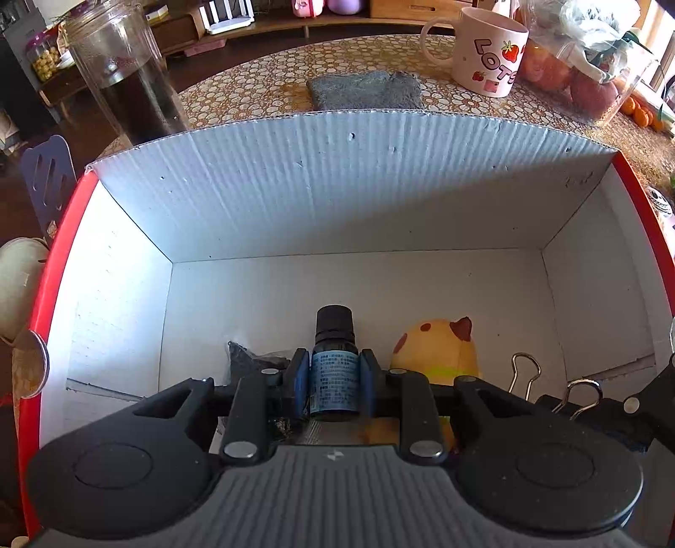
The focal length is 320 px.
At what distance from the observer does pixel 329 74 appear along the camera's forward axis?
287mm

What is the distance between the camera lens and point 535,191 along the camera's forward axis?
0.14 metres

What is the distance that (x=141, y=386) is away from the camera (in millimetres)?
156

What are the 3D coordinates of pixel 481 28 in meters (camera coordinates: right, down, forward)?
(0.150, -0.257, 0.217)

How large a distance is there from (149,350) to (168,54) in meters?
1.74

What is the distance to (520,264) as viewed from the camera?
0.20m

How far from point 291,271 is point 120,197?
0.12 metres

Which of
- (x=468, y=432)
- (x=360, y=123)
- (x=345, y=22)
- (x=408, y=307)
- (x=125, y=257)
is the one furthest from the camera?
(x=345, y=22)

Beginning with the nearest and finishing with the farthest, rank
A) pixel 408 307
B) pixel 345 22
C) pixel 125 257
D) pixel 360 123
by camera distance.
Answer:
pixel 360 123 → pixel 125 257 → pixel 408 307 → pixel 345 22

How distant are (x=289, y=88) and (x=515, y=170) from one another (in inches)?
10.64

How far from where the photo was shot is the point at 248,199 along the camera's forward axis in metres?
0.15

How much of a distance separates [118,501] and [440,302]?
18.6cm

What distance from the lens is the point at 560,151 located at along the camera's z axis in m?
0.11

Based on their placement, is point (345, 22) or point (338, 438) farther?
point (345, 22)

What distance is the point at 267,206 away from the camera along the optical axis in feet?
0.52

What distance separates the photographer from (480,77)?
0.27 m

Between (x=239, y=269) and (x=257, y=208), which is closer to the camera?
(x=257, y=208)

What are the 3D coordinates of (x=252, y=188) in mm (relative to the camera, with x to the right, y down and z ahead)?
(-40, -45, 146)

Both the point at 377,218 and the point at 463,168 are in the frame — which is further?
the point at 377,218

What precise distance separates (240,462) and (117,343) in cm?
12.7

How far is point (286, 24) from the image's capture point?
3.719ft

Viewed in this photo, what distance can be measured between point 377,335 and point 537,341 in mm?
108

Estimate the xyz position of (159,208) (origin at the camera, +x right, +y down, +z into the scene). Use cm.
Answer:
(-9.6, -4.0, 15.3)
